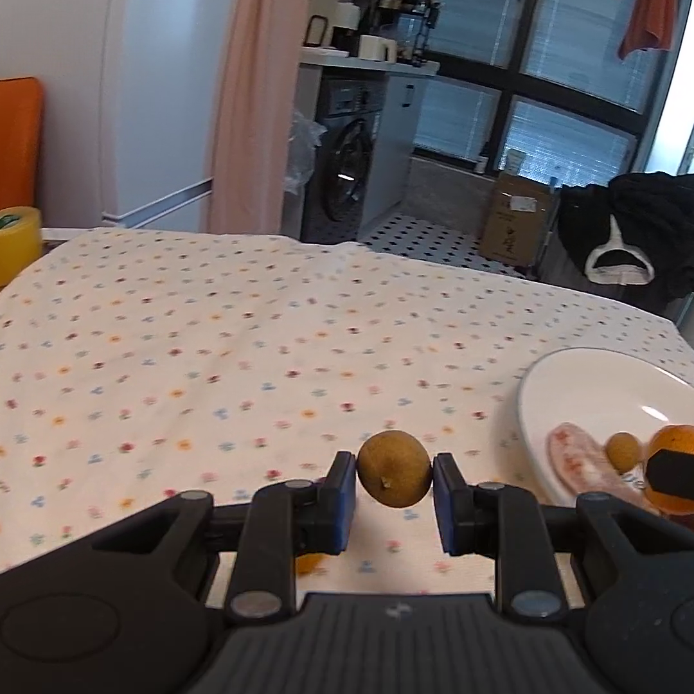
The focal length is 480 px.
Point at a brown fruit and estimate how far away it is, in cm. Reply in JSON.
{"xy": [394, 469], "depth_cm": 14.8}
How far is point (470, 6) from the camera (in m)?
2.210
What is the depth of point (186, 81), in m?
0.828
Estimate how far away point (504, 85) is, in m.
2.365
